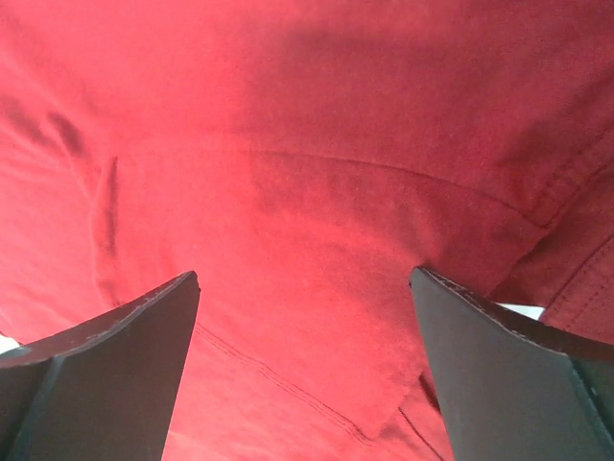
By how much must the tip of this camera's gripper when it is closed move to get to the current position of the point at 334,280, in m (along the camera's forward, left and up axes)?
(0.029, -0.015, -0.006)

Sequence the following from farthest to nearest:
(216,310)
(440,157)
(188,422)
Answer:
(188,422) > (216,310) > (440,157)

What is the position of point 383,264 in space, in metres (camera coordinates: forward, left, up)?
(0.162, -0.034, -0.015)

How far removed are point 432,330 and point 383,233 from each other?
4.4cm

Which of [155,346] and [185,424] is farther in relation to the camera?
[185,424]

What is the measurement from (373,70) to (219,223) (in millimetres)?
109

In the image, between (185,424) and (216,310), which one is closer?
(216,310)

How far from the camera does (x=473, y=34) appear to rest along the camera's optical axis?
0.119m

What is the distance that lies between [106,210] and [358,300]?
17.1cm

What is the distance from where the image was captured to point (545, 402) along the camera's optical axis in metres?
0.066

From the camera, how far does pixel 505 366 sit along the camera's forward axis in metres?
0.080

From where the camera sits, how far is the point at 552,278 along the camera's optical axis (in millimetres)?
136

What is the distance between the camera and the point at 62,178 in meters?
0.249

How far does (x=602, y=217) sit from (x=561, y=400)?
0.288 feet

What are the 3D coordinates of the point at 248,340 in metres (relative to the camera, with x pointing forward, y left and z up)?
(0.234, 0.036, -0.069)

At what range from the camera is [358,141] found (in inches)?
5.83

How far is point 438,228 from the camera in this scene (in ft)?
0.473

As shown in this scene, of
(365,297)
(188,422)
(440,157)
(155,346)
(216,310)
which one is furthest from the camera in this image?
(188,422)

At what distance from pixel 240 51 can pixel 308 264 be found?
0.325ft

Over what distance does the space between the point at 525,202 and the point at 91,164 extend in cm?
23.5

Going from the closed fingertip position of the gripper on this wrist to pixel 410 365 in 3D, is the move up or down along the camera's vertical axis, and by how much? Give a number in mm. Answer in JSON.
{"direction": "down", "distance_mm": 47}

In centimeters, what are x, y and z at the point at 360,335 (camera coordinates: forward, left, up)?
(18.5, -2.7, -5.2)

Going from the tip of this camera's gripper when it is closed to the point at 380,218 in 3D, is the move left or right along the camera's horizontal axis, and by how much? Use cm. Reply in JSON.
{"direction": "right", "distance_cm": 3.2}

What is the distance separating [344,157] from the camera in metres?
0.152

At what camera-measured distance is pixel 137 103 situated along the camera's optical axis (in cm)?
19.6

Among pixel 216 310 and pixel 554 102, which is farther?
pixel 216 310

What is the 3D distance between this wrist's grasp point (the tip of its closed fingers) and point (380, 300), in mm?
44
